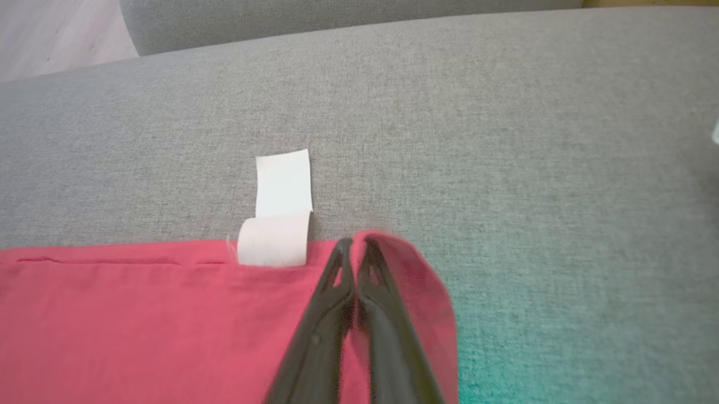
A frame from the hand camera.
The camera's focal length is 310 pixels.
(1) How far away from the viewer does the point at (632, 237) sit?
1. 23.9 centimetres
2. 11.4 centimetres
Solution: 2. 11.4 centimetres
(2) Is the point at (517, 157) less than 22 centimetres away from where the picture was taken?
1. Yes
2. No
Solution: 1. Yes
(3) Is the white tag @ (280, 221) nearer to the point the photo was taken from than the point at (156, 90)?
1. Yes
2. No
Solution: 1. Yes
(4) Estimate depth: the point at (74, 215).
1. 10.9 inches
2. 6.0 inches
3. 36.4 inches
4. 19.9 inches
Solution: 2. 6.0 inches
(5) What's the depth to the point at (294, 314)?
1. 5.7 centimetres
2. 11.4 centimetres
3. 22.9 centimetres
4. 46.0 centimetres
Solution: 2. 11.4 centimetres
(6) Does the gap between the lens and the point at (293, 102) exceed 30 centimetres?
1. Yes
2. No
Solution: 2. No
